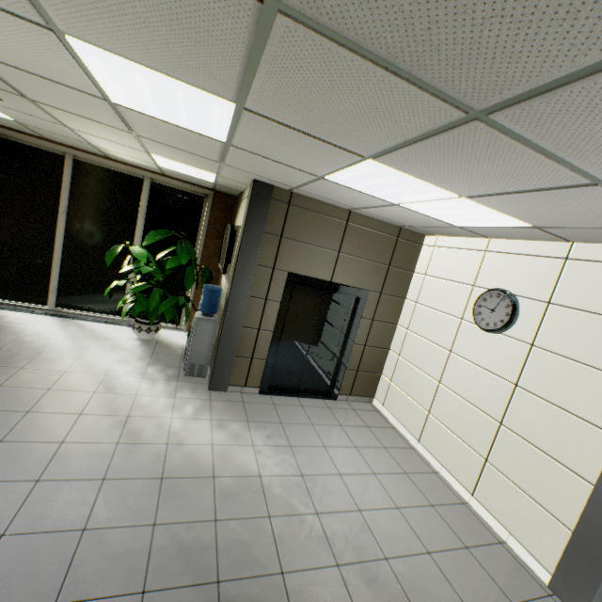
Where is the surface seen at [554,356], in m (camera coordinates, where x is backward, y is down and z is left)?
(-3.20, 0.58, -2.69)

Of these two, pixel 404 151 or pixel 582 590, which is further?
pixel 582 590

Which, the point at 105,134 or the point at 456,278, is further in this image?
the point at 456,278

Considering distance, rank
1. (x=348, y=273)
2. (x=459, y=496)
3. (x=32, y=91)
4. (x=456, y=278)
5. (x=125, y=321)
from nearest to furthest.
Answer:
(x=32, y=91), (x=459, y=496), (x=456, y=278), (x=348, y=273), (x=125, y=321)

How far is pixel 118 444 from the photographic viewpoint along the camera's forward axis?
3.24 meters

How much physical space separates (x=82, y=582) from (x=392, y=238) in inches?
208

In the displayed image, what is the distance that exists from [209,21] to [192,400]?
427 cm

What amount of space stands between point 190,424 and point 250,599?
208 centimetres

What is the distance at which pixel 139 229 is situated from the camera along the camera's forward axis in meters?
6.46

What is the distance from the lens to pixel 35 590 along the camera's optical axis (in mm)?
1916

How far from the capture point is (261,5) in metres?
1.08

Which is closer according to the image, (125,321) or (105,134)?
(105,134)

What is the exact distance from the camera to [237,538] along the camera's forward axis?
2.57 m

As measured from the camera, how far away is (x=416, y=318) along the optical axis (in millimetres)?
5199

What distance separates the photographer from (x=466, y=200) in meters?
2.74

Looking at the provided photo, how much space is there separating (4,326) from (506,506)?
7752 mm

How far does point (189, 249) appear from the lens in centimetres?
559

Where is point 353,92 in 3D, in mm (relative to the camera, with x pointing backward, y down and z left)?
(-1479, -1024, -257)

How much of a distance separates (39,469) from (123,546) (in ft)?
3.78

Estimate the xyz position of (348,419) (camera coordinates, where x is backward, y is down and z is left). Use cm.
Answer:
(-498, 197, -79)

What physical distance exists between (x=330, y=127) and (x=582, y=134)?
128 cm

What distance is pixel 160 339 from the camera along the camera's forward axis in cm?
626

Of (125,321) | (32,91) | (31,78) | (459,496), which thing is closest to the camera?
(31,78)
